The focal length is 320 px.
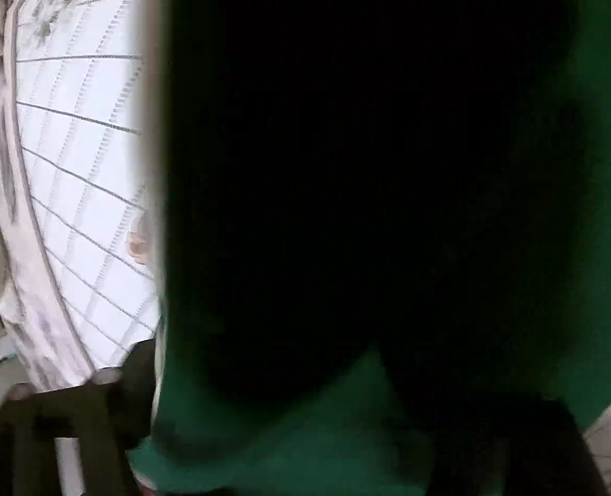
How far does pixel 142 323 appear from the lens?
0.206 meters

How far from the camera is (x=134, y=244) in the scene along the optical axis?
18.0cm

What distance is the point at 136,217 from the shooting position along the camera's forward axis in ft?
0.563

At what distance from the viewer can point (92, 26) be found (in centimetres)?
13.6

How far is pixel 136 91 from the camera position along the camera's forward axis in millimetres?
140
